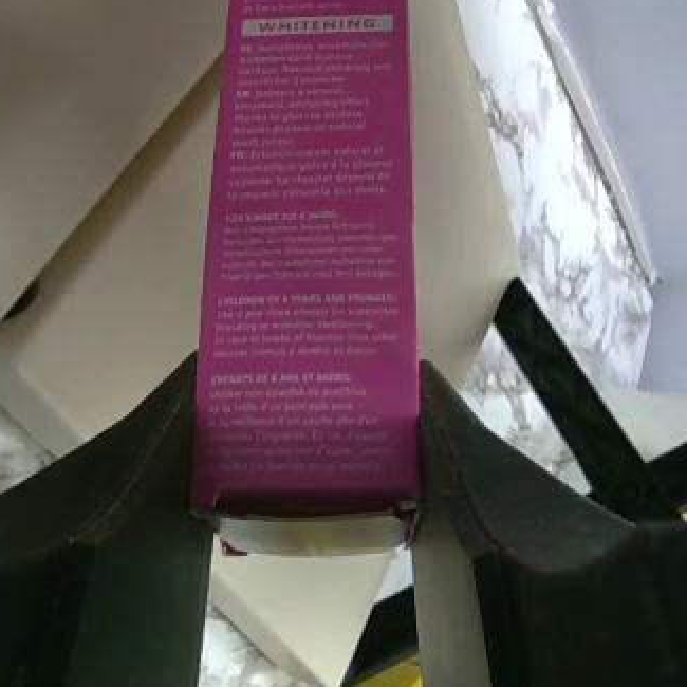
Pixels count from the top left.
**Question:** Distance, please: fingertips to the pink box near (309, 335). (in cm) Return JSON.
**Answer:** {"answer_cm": 3}

